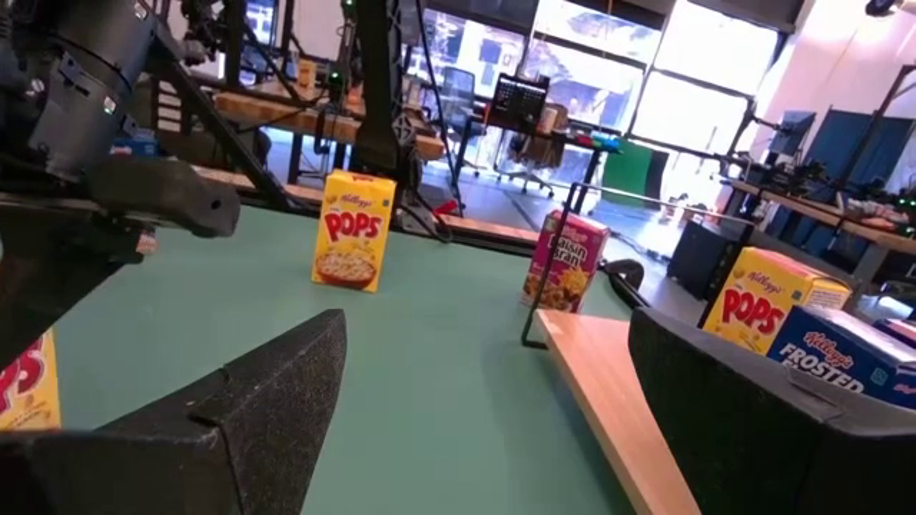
What vertical direction in the picture is the blue box at pixel (827, 344) from the yellow box at pixel (358, 202), up or down?
down

right or left: where does the pink Raisin Bran box at pixel (583, 238) have to go to get to the blue box at pixel (827, 344)?
right

Is the yellow box at pixel (358, 202) too wide to grasp if the fingers open to 4 cm? (yes/no)
yes

Answer up or down. In the frame, which way is the blue box at pixel (827, 344) from the pink Raisin Bran box at pixel (583, 238)?
down

To reach the yellow box at pixel (358, 202), which is stationary, would the blue box at pixel (827, 344) move closer to the camera or farther from the camera?
farther

